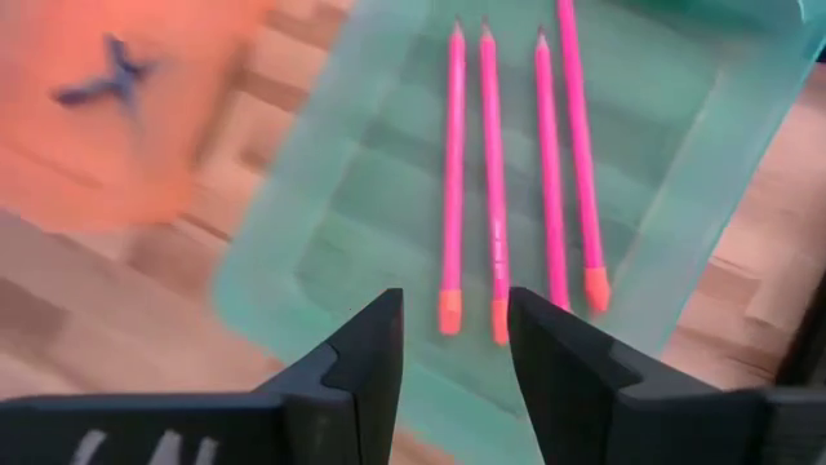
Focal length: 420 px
(1) Is the part of the mint green bin seen at (698, 65) lost if only the right half of the frame is kept?
A: no B: yes
Solution: A
(2) Looking at this photo's reflection in a mirror, which side of the picture is the mint green bin seen at (698, 65) on, right or left?
A: left B: right
Solution: A
